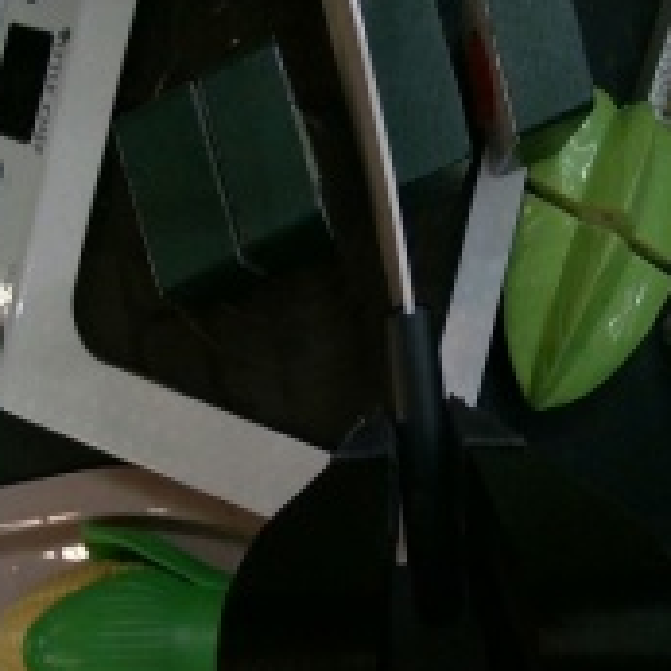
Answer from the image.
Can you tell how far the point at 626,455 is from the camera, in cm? roughly 23.4 cm
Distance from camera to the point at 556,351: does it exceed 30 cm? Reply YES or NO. NO
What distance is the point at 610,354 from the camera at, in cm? roughly 21.0 cm
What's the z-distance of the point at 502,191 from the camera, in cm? roughly 21.4 cm
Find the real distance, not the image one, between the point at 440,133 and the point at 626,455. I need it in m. roughly 0.127 m
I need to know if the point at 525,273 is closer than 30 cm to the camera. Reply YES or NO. YES
